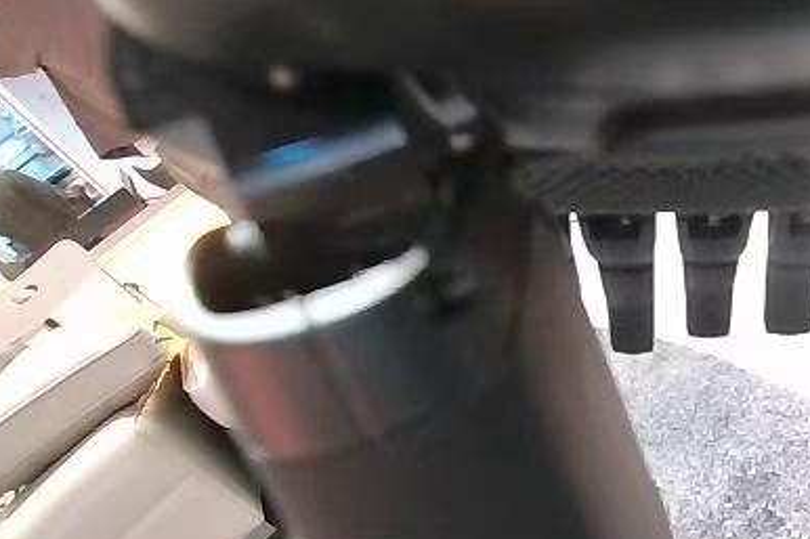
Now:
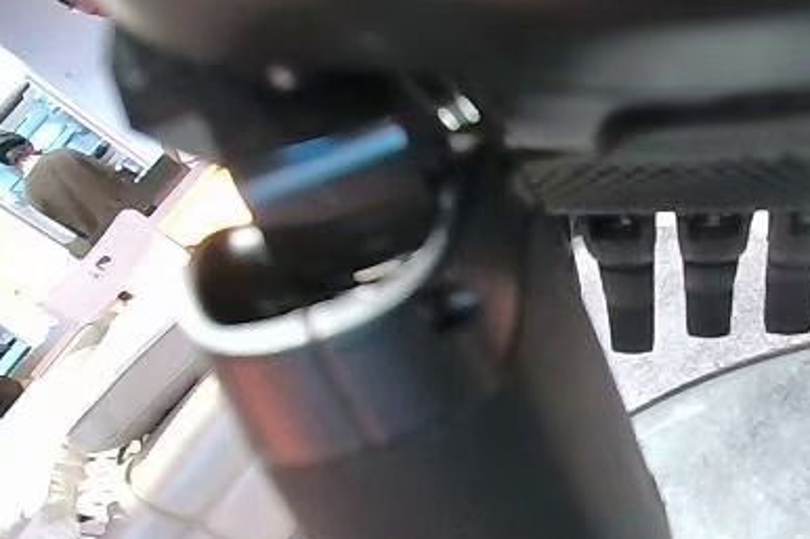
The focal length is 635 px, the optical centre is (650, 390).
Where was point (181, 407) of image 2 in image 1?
[70, 457]
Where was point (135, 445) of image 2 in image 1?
[8, 496]
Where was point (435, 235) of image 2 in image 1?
moved
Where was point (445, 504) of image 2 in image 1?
on the gripper
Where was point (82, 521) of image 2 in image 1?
out of view
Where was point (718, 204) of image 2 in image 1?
on the gripper
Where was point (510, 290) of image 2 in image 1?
on the gripper
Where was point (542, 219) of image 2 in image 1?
on the gripper
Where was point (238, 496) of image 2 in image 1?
out of view
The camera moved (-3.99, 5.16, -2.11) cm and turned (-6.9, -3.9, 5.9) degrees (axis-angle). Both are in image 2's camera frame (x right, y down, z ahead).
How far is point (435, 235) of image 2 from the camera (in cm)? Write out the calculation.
Same point in image 1: it moved, so can't triangulate
Depth by eye ≈ 4.9 cm
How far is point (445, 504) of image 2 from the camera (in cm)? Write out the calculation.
Same point in image 1: it moves with the camera, so can't triangulate
Depth by eye ≈ 5.3 cm
